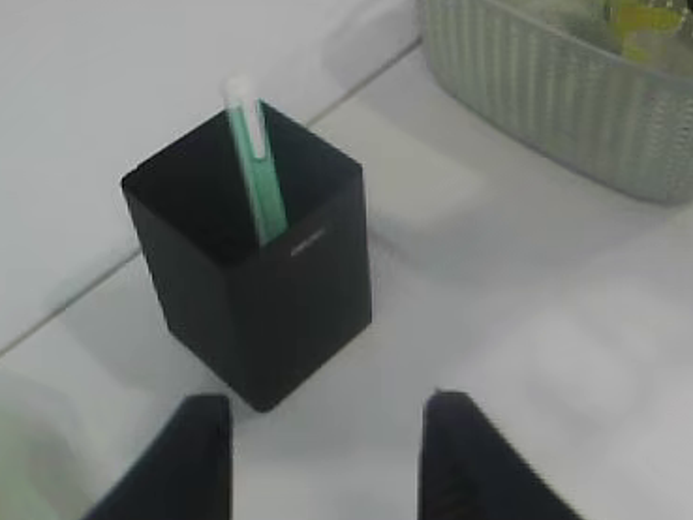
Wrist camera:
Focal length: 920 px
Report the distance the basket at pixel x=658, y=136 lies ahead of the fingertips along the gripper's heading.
Still 31.8 centimeters.
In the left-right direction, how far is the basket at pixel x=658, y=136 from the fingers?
Close to 15.9 centimeters right.
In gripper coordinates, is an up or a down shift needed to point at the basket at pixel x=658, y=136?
Shift down.
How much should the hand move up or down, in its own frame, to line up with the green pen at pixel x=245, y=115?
It's 2.9 centimeters down.
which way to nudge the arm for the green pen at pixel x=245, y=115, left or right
From what I can see, left.
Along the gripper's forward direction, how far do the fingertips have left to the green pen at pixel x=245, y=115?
Roughly 28.5 centimeters ahead of the tips.
